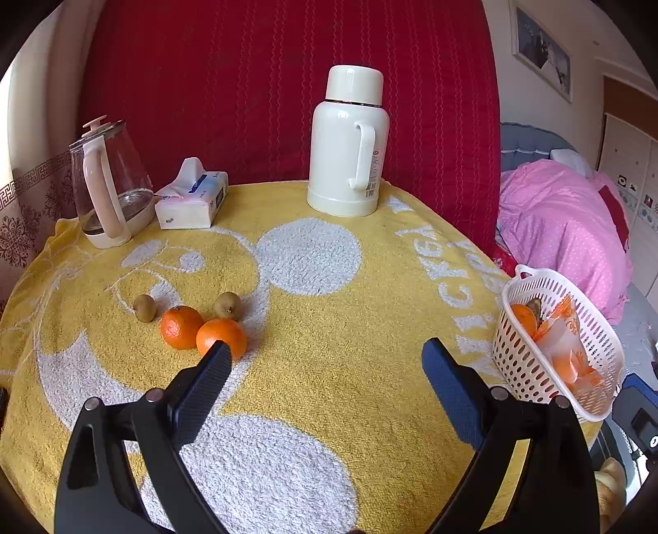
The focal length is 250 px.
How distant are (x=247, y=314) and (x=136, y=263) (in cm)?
18.2

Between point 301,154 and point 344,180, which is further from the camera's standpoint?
point 301,154

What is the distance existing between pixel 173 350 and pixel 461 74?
1.226 m

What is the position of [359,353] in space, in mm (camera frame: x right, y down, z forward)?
(28, 70, 206)

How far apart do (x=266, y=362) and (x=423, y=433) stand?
0.136m

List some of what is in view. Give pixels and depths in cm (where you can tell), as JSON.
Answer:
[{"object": "tissue pack", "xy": [193, 197], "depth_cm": 31.9}, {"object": "yellow towel", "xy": [329, 370], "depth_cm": 19.2}, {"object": "glass kettle", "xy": [109, 181]}, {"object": "red quilted panel", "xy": [288, 82], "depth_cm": 62.0}, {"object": "white thermos", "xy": [348, 142], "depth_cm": 32.3}]

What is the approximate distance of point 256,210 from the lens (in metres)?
0.395

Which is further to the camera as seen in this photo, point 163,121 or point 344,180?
point 163,121

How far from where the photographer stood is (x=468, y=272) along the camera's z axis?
29.9 centimetres

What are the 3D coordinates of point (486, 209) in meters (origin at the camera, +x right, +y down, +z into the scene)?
(0.713, -0.275, 0.939)

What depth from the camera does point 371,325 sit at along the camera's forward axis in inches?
9.08

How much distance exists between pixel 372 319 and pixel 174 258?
0.799ft

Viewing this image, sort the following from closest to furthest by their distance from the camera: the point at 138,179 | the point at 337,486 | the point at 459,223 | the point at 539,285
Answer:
1. the point at 337,486
2. the point at 539,285
3. the point at 138,179
4. the point at 459,223

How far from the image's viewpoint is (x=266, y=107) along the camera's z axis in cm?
63.9

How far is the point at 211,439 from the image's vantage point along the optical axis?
0.135 metres

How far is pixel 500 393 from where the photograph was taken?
0.212ft

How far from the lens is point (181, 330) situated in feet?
0.575

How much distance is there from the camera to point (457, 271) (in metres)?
0.301
